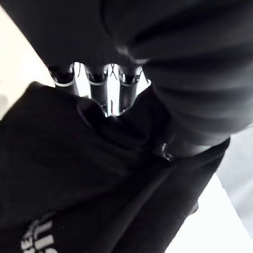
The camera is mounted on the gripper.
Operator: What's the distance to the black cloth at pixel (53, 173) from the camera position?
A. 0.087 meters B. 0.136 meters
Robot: A
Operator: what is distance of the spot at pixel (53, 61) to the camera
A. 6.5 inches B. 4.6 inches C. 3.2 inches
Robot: C
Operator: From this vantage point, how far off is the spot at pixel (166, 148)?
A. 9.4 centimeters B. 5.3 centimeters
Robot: A
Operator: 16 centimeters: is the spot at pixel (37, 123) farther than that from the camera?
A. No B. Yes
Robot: A
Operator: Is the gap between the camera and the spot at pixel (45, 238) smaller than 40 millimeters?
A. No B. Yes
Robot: A
